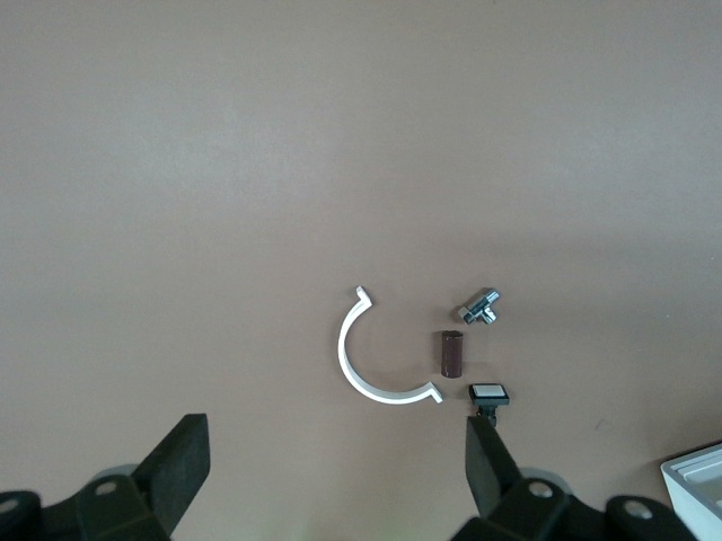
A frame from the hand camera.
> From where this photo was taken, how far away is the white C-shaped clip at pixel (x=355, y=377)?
Its depth is about 62.6 centimeters.
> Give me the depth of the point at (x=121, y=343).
Maybe 63.2 centimeters.
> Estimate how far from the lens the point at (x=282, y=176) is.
I'd say 58.5 centimeters.
